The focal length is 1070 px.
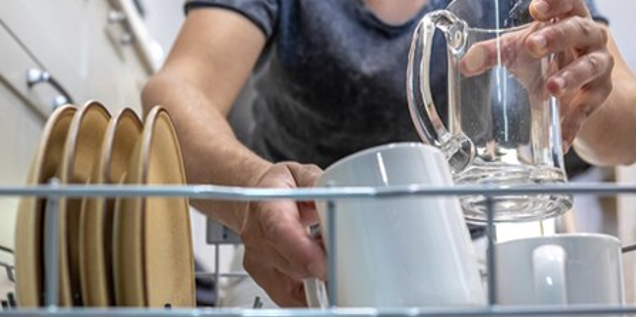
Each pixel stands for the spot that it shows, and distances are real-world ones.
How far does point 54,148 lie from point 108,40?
5.11 ft

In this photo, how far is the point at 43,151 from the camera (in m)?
0.41

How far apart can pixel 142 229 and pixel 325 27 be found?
30.6 inches

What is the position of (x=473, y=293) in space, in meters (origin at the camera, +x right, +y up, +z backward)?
(0.06, -0.05, -0.43)

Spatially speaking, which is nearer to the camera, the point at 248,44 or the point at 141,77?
the point at 248,44

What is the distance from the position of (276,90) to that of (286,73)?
60mm

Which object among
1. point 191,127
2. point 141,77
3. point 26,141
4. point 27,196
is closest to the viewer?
point 27,196

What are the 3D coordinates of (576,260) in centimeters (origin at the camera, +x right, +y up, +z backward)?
(12, -5, -49)

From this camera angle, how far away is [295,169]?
560mm

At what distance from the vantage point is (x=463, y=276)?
43cm

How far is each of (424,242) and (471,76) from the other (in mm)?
224

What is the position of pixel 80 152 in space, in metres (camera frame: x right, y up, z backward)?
(-0.11, 0.00, -0.50)

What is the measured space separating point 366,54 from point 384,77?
1.3 inches

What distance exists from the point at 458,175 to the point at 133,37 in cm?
179

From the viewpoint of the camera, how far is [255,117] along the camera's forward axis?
1397mm

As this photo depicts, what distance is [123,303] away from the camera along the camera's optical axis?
1.41 feet

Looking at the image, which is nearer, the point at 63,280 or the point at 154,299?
the point at 63,280

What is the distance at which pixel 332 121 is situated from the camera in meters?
1.23

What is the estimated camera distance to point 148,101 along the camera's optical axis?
953 mm

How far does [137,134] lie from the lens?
54 cm

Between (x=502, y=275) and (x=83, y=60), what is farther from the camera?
(x=83, y=60)

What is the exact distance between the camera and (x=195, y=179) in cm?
84

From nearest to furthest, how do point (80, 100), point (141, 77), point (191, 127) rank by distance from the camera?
point (191, 127)
point (80, 100)
point (141, 77)
